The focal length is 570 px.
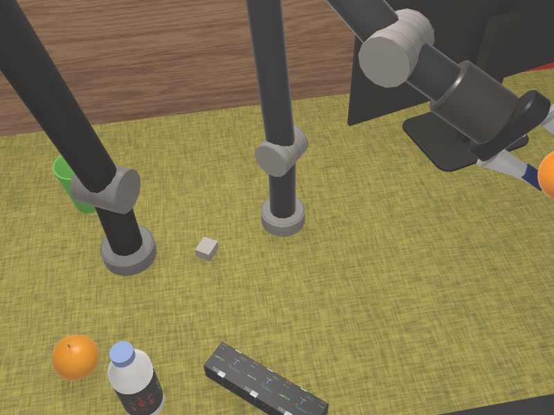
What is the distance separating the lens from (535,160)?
1153mm

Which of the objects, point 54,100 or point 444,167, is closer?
point 54,100

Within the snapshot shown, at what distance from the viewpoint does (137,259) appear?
3.172 ft

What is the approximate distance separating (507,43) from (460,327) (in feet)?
1.669

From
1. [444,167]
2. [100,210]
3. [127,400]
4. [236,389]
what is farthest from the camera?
[444,167]

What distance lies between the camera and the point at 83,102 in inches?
55.88

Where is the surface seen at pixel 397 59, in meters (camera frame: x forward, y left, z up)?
(0.609, -0.128, 0.158)

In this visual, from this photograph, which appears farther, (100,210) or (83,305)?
(83,305)

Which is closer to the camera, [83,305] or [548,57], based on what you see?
[83,305]

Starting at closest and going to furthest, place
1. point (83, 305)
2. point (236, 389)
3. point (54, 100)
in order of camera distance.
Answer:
point (54, 100)
point (236, 389)
point (83, 305)

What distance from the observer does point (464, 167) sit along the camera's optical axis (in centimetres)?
114.0

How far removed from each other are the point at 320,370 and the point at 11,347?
486 mm

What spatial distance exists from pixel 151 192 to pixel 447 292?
1.901ft

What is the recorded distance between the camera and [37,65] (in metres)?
0.638

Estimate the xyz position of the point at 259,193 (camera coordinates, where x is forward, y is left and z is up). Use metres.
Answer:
(1.110, 0.034, 0.027)

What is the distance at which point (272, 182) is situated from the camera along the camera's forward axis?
3.155 ft

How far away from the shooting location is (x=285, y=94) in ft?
2.734

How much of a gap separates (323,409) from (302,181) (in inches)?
18.63

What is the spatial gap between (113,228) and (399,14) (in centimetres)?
54.9

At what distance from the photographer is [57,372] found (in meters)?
0.830

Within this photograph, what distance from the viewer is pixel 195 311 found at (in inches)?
36.90

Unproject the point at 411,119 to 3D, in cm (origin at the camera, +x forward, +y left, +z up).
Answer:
(123.1, -28.9, 19.0)

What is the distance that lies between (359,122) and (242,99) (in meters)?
0.525
